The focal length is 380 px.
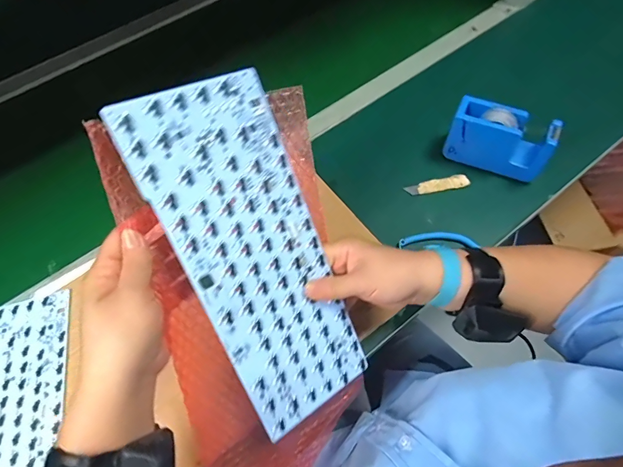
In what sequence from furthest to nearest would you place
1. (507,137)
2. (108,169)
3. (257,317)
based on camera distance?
1. (507,137)
2. (257,317)
3. (108,169)

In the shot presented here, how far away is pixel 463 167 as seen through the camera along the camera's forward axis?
1.761 ft

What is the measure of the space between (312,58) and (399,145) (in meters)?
0.705

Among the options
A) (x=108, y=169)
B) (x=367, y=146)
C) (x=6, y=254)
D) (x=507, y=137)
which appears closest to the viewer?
(x=108, y=169)

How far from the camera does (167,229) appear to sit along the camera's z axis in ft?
0.976

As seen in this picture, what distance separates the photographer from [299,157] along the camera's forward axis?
37.9 cm

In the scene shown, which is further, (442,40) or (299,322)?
(442,40)

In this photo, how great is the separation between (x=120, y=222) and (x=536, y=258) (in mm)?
400

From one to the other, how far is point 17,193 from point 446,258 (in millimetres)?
775

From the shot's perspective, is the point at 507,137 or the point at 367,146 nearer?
the point at 507,137

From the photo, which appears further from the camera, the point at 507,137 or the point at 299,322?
the point at 507,137

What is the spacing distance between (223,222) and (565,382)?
282 mm

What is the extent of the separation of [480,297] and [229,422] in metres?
0.277

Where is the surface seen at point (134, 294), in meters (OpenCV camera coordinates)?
(-0.130, 0.045, 0.284)

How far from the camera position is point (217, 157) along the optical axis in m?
0.312

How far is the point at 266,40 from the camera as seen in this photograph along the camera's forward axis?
1161 mm

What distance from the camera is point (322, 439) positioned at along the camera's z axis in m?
0.526

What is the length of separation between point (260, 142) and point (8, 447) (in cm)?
42.5

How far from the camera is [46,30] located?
122.8 centimetres

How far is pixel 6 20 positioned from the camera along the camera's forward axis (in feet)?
3.776

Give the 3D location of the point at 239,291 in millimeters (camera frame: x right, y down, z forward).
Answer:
(-61, 50, 327)

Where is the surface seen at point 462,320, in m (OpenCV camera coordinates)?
(0.142, 0.082, 0.351)

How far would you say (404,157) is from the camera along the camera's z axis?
553 millimetres
